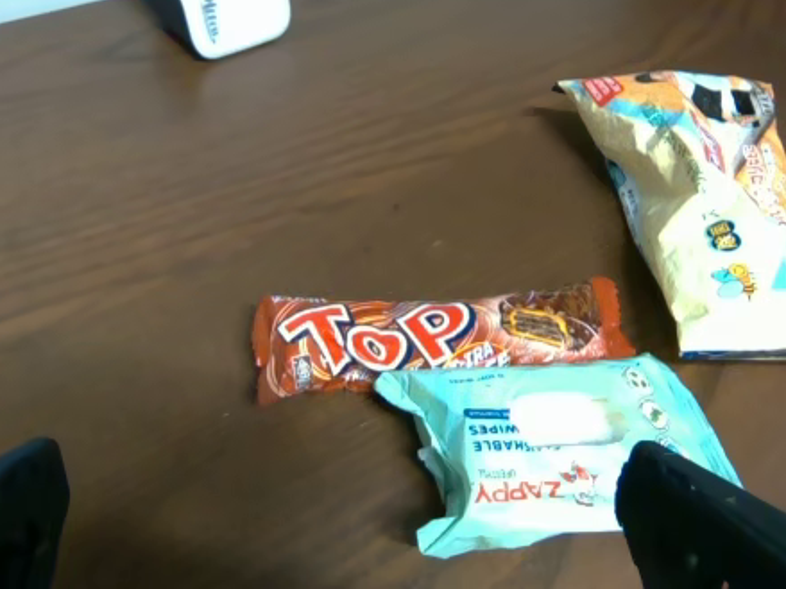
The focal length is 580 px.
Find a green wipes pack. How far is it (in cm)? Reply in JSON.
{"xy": [532, 430], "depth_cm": 21.0}
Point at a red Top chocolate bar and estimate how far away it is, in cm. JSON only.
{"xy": [324, 344], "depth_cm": 25.7}
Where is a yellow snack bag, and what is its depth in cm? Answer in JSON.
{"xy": [777, 294], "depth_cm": 24.3}
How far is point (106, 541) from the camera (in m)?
0.214
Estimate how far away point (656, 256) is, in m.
0.279
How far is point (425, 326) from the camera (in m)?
0.262
